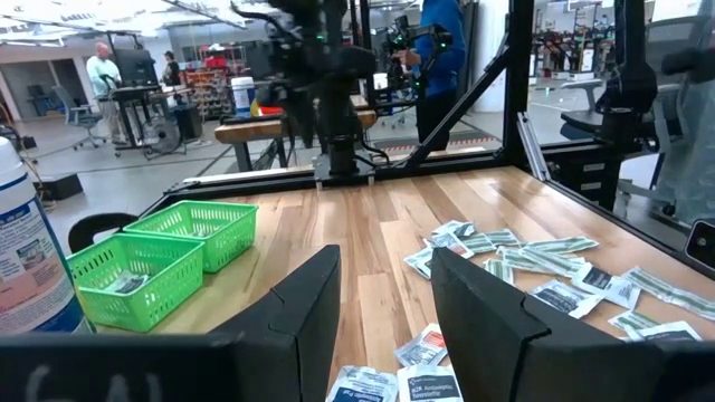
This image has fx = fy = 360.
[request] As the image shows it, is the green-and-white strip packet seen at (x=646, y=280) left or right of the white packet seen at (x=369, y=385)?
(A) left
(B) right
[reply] B
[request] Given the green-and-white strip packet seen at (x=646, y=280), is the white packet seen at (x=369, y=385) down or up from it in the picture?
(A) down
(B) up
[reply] A
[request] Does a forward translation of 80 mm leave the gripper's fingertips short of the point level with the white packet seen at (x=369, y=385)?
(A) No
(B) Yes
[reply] B
